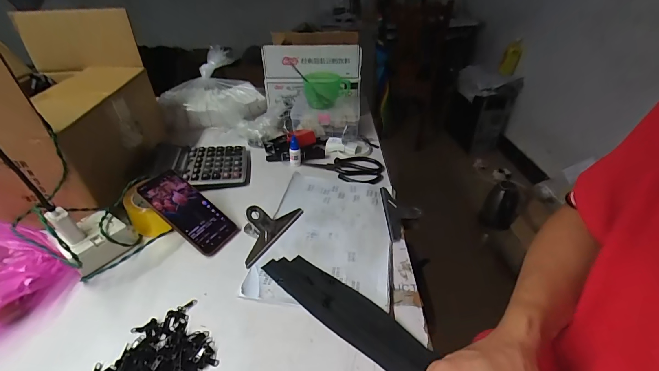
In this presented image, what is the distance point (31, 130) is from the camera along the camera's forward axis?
45.0 centimetres

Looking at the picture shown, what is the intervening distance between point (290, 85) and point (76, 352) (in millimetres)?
738

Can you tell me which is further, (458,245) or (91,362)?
(458,245)

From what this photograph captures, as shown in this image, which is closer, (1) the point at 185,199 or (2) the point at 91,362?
(2) the point at 91,362

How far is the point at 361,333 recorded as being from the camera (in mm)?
399

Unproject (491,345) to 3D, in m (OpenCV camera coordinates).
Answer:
(0.141, 0.139, 0.273)

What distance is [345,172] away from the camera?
27.61 inches

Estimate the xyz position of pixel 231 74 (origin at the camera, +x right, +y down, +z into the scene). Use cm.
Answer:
(-72.7, -82.0, 233.0)

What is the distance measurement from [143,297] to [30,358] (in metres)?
0.130

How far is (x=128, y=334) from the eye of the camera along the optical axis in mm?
407

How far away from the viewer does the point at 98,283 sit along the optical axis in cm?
47.4

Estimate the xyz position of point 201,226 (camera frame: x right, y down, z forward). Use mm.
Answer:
(-214, 69, 527)

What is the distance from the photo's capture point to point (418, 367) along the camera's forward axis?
14.40 inches

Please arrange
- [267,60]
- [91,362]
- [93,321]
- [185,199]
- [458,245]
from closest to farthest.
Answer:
[91,362] → [93,321] → [185,199] → [267,60] → [458,245]

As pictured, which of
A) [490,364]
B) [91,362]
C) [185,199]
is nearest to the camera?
[490,364]

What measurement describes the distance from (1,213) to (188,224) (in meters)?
0.329

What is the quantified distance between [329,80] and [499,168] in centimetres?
164.2

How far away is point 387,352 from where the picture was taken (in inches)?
15.05

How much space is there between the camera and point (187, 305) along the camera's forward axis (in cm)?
43.9

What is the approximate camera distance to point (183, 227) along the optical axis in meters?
0.513

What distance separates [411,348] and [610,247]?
9.18 inches

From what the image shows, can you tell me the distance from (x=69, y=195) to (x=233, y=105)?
42.6 centimetres

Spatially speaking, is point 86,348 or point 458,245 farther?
point 458,245
